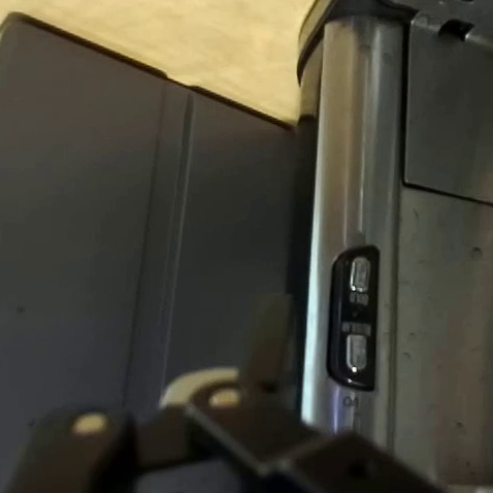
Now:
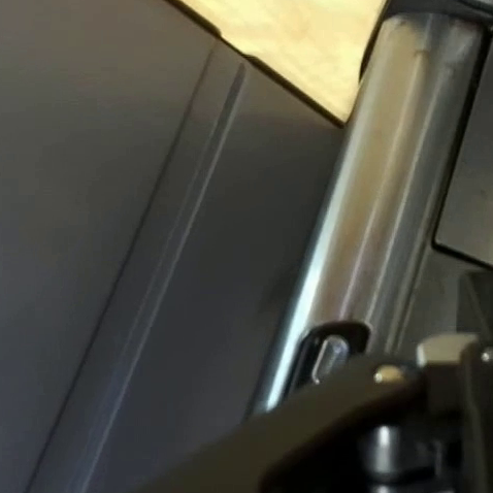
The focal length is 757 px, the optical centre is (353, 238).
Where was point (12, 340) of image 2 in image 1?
[79, 335]
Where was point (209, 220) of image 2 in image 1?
[195, 218]
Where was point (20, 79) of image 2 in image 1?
[33, 148]
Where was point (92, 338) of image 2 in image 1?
[133, 322]
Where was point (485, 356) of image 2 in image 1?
on the gripper
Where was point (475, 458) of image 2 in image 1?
on the gripper
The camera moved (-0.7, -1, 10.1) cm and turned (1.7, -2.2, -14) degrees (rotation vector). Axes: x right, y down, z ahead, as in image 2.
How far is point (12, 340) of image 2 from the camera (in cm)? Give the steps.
Same point in image 1: (79, 335)
Lens distortion: small
With the camera's turn undone = (79, 335) rotated by (-1.7, 2.2, 14) degrees = (93, 291)
Parallax in x = 93 − 12 = 81 px
Pixels from centre = 93 − 353 = -260 px
Depth = (focal length × move right − pixels from centre × move ahead) / parallax = (757 × (-0.7) − (-260) × 10.1) / 81 = (-529.9 − (-2626)) / 81 = 2096.1 / 81 = 25.9 cm
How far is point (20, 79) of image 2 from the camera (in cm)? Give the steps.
Same point in image 1: (33, 148)
Lens distortion: small
With the camera's turn undone = (33, 148) rotated by (-1.7, 2.2, 14) degrees = (96, 102)
Parallax in x = 96 − 20 = 76 px
Pixels from centre = 96 − 353 = -257 px
Depth = (focal length × move right − pixels from centre × move ahead) / parallax = (757 × (-0.7) − (-257) × 10.1) / 76 = (-529.9 − (-2595.7)) / 76 = 2065.8 / 76 = 27.2 cm
